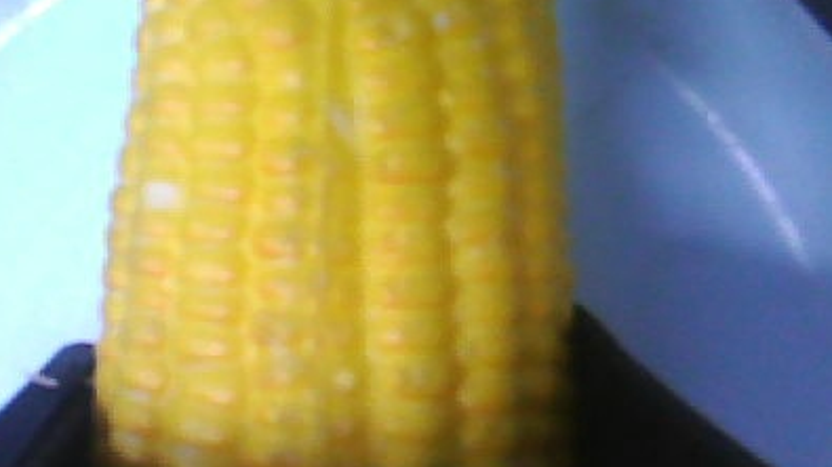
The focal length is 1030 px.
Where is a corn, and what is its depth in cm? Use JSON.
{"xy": [331, 390], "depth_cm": 9.6}
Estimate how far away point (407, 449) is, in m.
0.096
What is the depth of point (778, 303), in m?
0.136
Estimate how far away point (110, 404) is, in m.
0.103
